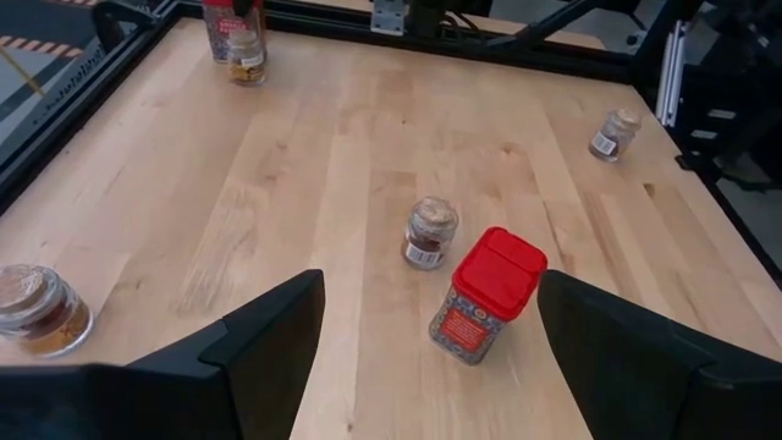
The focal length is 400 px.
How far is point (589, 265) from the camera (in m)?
0.379
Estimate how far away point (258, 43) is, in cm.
46.7
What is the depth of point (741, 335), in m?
0.350
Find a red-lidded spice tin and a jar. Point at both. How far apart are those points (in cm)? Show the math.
Red-lidded spice tin: pixel (497, 273), depth ≈ 25.5 cm
Jar: pixel (44, 312), depth ≈ 23.4 cm
Difference in the image plane ≈ 27.6 cm
Depth difference = 25.5 - 23.4 = 2.1 cm
Total distance = sqrt(difference in the image plane^2 + depth difference^2) = sqrt(27.6^2 + 2.1^2) = 27.7 cm
